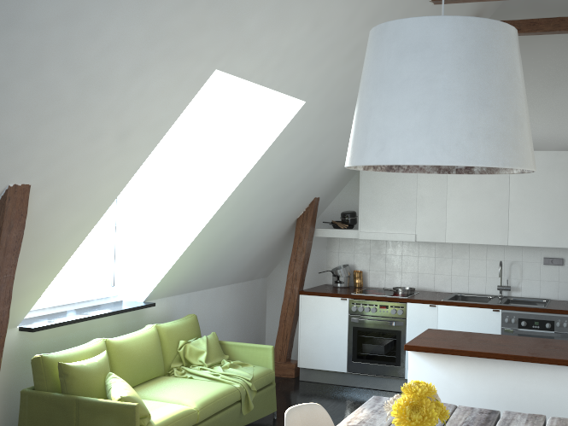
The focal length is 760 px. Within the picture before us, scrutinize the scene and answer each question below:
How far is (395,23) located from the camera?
8.48 feet

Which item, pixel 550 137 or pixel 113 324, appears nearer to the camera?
pixel 113 324

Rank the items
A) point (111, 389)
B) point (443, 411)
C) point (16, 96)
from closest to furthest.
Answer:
point (443, 411)
point (16, 96)
point (111, 389)

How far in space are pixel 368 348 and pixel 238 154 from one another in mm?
2551

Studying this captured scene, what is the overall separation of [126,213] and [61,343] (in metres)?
1.35

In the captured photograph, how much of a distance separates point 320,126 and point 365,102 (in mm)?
3762

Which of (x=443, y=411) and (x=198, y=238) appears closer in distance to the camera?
(x=443, y=411)

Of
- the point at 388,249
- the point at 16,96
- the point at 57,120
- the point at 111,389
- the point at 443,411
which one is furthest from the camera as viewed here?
the point at 388,249

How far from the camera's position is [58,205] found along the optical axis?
14.2 ft

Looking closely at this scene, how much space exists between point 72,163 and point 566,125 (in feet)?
16.8

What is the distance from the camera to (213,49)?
14.1 ft

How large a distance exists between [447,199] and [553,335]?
1.63 m

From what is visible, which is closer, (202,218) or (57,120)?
(57,120)

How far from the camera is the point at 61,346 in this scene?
17.9 feet

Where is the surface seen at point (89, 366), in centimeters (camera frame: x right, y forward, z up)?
(-122, 487, -97)

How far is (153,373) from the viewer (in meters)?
5.77

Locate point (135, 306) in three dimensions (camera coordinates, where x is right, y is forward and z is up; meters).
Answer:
(-1.17, 6.07, -0.74)

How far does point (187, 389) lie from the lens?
5.49m

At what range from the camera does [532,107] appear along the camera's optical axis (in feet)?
24.5

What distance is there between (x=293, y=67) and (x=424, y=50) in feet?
9.07

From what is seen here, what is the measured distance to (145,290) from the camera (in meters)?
6.35

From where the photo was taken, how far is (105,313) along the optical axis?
5.72 m

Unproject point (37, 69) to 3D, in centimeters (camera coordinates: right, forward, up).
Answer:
(-108, 338, 63)
